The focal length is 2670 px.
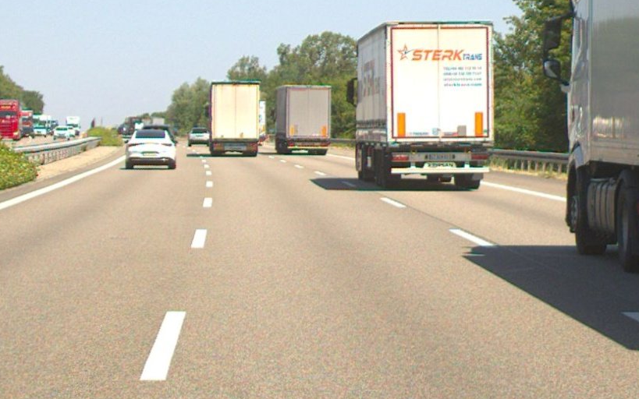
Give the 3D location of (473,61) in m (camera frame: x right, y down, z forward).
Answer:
(3.62, -3.21, 62.79)

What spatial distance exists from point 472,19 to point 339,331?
43149mm

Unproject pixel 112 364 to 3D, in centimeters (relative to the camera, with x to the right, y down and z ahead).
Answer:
(-134, 106, 1734)

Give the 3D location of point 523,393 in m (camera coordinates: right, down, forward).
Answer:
(1.17, 1.11, 15.43)

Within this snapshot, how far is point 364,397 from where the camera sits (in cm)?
1530

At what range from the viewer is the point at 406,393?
15494mm

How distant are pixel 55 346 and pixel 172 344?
2.79 feet

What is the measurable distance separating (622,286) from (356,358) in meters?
8.43

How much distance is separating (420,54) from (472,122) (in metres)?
2.01

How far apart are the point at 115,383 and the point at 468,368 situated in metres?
2.35

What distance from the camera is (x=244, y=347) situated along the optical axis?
18.7 metres

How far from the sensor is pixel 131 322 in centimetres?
2073

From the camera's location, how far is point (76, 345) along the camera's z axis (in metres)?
18.8

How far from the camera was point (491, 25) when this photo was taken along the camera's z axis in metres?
62.9

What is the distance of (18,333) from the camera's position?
64.4 ft

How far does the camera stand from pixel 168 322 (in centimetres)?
2081

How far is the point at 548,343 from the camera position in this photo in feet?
62.7
